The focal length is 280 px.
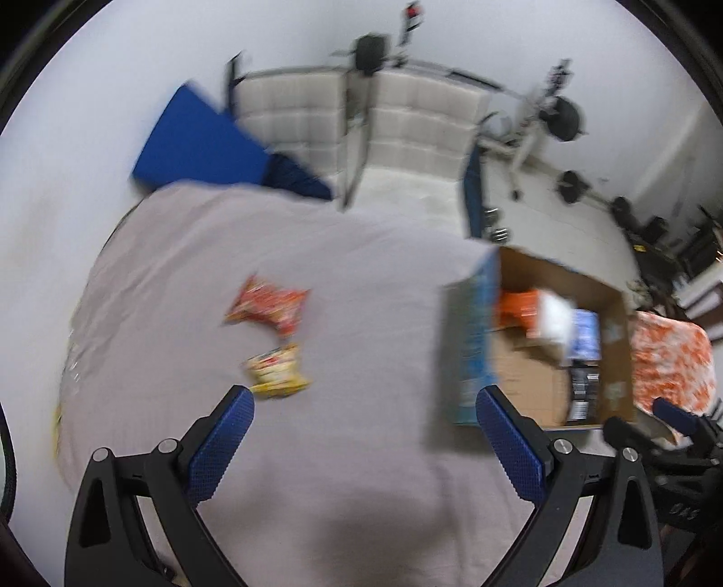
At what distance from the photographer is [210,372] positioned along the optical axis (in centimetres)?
36.6

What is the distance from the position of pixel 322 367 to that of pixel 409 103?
90.4 cm

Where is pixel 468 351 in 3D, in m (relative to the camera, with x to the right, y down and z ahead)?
(0.157, 0.069, 0.391)

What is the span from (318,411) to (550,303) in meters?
0.409

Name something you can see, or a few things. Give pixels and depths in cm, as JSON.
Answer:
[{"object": "tabletop", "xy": [361, 280], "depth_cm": 45.4}, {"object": "yellow snack", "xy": [278, 371], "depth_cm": 35.1}, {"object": "box", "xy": [470, 343], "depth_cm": 38.9}]

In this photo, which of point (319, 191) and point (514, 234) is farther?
point (514, 234)

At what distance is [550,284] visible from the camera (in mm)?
412

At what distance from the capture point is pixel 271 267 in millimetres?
446

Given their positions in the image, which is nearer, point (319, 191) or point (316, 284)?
point (316, 284)

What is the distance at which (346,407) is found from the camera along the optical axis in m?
0.371

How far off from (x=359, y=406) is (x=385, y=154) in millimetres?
943

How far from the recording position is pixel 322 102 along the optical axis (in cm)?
73.3

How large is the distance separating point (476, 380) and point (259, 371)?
287mm

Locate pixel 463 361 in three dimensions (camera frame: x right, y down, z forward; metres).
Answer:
(0.156, 0.089, 0.411)

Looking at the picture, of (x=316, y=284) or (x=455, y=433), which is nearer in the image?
(x=455, y=433)

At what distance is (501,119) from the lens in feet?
5.103

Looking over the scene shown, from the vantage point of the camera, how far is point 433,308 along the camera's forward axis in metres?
0.443

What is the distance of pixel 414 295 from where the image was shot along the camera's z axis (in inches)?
17.70
